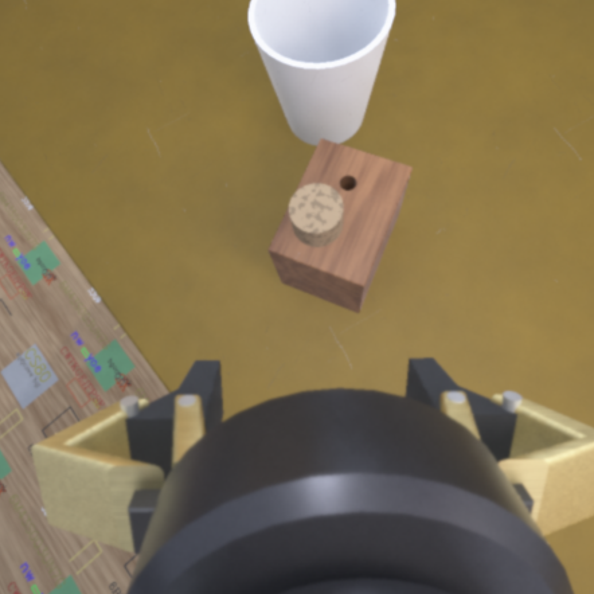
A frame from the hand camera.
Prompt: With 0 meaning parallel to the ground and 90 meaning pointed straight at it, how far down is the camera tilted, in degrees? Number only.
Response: 74

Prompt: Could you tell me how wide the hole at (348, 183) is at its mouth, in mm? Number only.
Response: 10

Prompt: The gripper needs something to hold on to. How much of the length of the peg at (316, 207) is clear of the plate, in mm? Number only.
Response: 19

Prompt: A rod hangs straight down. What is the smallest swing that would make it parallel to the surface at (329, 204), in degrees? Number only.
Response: 90

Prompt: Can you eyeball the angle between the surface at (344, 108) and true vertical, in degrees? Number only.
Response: 8

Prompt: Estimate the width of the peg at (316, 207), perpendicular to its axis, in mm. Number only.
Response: 27

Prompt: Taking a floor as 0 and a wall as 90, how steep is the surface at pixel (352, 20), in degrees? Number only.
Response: 82

